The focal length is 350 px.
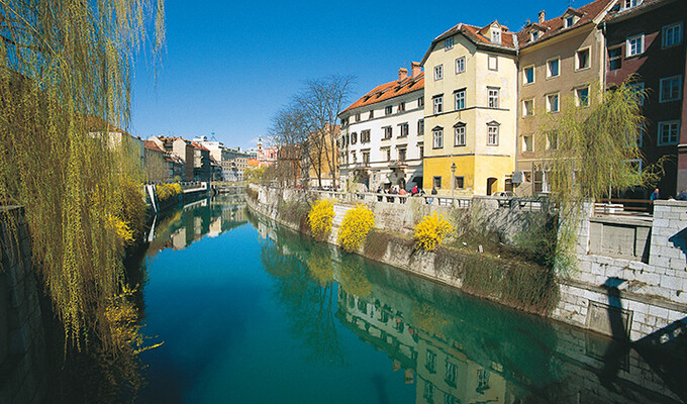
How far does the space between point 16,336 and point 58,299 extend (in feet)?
2.35

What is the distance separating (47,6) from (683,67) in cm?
2175

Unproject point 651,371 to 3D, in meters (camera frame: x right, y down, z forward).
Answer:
(7.86, 4.32, 8.95)

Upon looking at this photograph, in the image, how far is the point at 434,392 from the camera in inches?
369

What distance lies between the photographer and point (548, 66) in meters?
21.2

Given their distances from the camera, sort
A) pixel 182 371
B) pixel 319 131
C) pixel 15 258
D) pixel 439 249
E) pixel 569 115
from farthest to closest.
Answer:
pixel 319 131
pixel 439 249
pixel 569 115
pixel 182 371
pixel 15 258

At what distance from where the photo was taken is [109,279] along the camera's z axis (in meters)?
5.75

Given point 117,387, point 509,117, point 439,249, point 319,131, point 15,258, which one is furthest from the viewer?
point 319,131

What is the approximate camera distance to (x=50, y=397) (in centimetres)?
576

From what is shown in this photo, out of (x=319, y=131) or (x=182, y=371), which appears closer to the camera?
(x=182, y=371)

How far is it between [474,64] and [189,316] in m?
21.4

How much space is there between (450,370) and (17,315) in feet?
32.9

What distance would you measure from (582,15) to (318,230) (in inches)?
836

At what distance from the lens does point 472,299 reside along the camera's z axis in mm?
14344

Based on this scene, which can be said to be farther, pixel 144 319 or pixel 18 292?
pixel 144 319

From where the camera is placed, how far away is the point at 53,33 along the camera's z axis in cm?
419

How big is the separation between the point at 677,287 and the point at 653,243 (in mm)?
1212

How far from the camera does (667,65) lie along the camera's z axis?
627 inches

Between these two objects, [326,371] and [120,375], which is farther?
[326,371]

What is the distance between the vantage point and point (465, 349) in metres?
11.3

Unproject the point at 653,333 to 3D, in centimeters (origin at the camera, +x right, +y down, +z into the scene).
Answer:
(836, 356, 946)

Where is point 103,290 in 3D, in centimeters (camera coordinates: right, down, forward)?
(-391, 144, 571)

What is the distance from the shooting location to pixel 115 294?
7.46m
